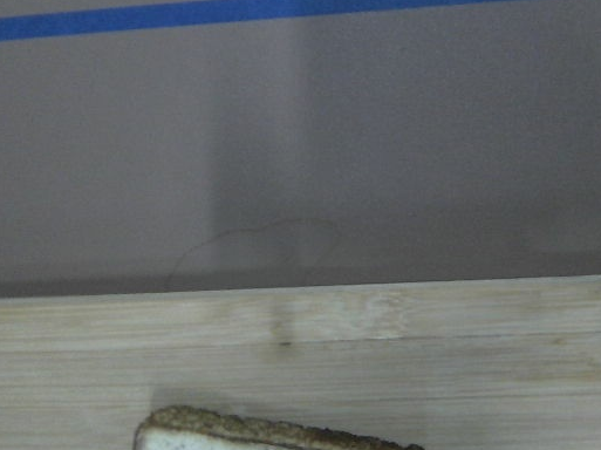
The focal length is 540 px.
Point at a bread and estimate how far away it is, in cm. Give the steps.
Position in the image: (181, 438)
Opposite edges: (135, 438), (376, 438)
Size in pixels = 376 - 135 = 241 px
Real size ~ 8.8 cm
Distance = focal length * real size / size in pixels = 540 * 8.8 / 241 = 19.7 cm
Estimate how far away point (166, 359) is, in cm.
21.5
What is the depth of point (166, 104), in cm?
23.4
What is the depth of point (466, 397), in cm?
20.4
